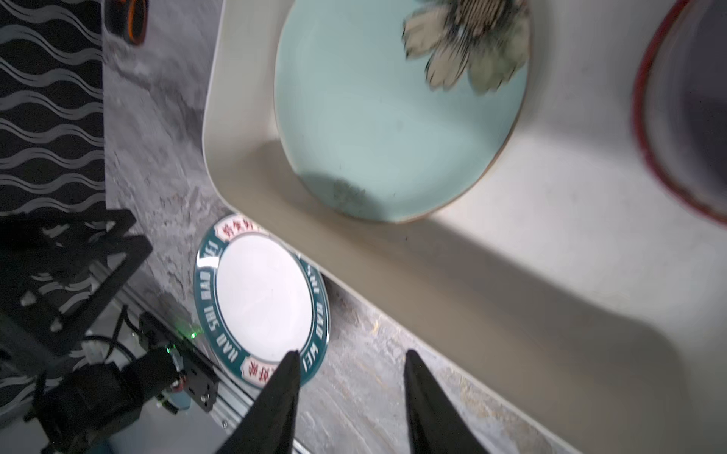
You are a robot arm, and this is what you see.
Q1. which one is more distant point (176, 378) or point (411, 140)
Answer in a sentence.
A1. Of point (176, 378) and point (411, 140), the more distant from the viewpoint is point (176, 378).

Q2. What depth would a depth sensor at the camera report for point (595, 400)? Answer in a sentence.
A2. The depth at point (595, 400) is 0.158 metres.

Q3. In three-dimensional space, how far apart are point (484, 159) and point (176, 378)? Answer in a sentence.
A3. Going straight from point (484, 159) to point (176, 378) covers 0.527 metres.

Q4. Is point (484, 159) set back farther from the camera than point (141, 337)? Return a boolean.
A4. False

